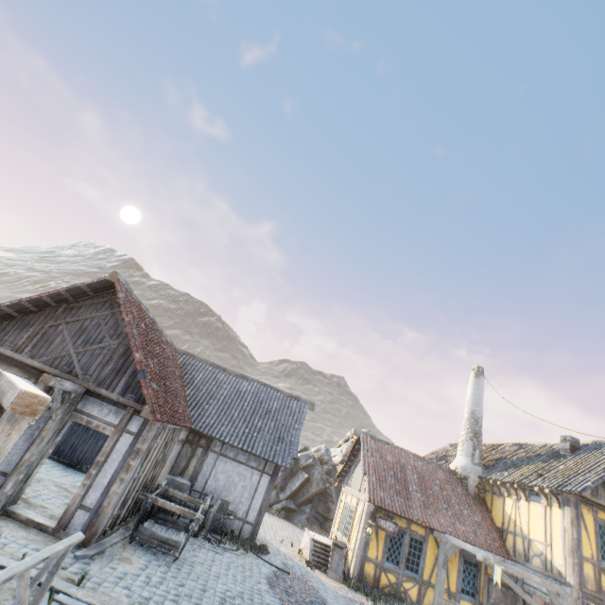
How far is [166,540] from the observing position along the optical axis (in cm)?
821

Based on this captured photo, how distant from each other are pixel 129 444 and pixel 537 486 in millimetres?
15333

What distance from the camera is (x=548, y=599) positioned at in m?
10.9

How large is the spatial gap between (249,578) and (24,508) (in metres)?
6.26

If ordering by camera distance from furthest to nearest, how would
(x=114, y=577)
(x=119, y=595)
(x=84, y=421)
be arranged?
(x=84, y=421)
(x=114, y=577)
(x=119, y=595)

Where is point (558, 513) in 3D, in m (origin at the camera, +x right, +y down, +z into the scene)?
(9.95, 8.22, 11.77)

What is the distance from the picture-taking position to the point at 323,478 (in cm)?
2112

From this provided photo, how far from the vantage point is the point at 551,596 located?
10.3 m

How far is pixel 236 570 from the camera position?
29.5 ft

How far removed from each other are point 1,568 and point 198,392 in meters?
8.61

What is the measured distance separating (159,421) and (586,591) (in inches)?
599

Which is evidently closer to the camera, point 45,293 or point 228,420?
point 45,293

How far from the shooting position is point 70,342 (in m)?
8.35

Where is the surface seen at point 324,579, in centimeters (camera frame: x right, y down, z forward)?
(84, 1040, 1138)

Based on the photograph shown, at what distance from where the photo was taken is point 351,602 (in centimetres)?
1016

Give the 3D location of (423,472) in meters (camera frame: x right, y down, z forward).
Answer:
(6.16, 8.67, 15.45)

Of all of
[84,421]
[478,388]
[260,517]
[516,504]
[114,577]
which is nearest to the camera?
[114,577]

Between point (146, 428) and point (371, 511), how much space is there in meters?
10.3

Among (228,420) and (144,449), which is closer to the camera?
(144,449)

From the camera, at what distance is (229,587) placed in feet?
25.7

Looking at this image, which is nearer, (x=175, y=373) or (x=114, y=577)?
(x=114, y=577)

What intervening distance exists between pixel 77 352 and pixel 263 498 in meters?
8.98

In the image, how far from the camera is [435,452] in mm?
23203
